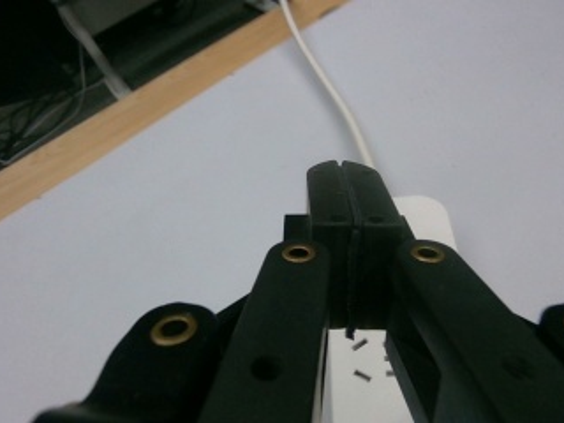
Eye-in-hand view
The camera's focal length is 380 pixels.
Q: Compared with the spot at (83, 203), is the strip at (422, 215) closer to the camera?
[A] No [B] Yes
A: B
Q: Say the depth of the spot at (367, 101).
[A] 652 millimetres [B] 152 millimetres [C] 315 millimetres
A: C
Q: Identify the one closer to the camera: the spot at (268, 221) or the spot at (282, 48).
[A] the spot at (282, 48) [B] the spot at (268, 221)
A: B
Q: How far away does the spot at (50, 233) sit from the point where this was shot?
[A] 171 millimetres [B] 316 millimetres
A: B
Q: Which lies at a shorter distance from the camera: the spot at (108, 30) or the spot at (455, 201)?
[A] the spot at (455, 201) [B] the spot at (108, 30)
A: A
